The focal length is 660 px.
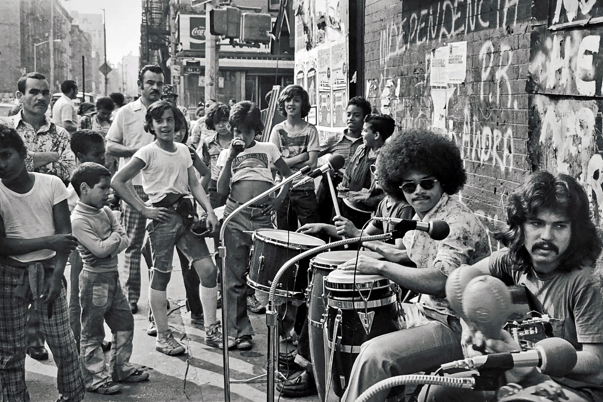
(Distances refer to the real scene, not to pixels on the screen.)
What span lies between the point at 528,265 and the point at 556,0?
2.38 meters

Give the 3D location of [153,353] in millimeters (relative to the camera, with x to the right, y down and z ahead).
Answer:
(-1236, 1280, 5488)

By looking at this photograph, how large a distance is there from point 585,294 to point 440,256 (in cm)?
87

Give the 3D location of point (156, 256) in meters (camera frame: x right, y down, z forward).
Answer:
(-1.19, 0.46, 5.38)

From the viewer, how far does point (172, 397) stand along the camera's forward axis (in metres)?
4.69

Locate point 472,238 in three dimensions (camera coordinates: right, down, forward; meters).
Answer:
(0.88, 0.19, 3.37)

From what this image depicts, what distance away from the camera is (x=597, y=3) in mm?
3879

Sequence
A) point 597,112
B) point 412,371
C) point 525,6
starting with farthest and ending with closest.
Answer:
point 525,6
point 597,112
point 412,371

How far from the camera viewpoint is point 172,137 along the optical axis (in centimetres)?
552

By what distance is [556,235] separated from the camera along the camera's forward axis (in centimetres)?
266

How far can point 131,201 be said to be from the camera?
528 centimetres

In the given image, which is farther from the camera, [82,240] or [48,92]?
[48,92]

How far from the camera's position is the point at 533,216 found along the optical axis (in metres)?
2.70

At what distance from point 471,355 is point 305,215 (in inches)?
175

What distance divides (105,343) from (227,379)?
7.66ft

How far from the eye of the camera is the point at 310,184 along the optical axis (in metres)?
6.56

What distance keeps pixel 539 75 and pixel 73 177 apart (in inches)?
133

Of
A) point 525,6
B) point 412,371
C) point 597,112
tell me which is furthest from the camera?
point 525,6

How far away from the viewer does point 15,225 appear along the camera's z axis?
402 centimetres

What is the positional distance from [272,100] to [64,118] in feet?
10.9

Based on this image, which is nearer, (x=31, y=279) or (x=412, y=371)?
(x=412, y=371)

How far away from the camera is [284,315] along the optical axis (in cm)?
458

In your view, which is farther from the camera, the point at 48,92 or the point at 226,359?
the point at 48,92
